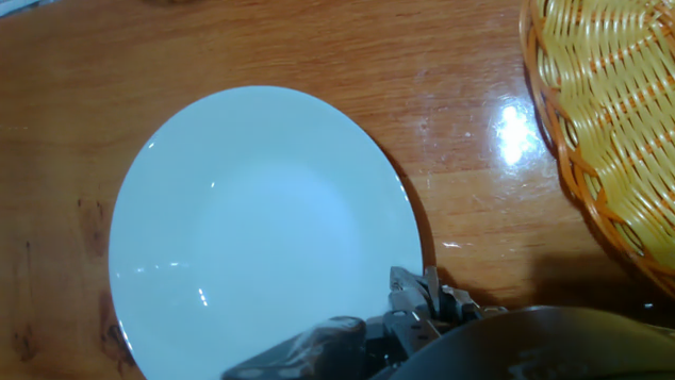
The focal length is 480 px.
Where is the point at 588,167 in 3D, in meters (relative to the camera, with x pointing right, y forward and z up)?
(0.112, 0.215, 0.010)

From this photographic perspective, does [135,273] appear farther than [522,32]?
Yes

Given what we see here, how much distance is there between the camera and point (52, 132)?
38.6 centimetres

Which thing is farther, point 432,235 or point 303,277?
point 303,277

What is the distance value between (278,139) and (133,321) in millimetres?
151

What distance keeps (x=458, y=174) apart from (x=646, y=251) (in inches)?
3.81

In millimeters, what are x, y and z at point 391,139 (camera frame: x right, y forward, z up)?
(32, 282, 29)

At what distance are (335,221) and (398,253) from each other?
0.050 metres

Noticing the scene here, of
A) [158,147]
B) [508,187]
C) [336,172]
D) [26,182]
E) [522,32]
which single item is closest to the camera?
[522,32]

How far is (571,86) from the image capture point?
225mm

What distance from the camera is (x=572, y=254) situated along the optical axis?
246 mm

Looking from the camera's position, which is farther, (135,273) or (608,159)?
(135,273)

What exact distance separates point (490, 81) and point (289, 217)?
0.142 metres

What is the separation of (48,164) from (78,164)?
3.2cm

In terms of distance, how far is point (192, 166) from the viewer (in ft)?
1.026

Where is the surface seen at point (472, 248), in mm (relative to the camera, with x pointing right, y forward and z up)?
(74, 264, -32)

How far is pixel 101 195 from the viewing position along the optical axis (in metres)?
0.366

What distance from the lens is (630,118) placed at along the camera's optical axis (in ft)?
0.741

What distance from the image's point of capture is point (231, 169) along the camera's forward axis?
0.312 meters

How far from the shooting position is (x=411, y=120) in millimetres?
278

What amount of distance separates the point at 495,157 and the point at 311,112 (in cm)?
10.4

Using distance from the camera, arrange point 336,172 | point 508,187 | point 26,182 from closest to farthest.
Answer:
1. point 508,187
2. point 336,172
3. point 26,182

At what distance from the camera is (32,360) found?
15.44 inches
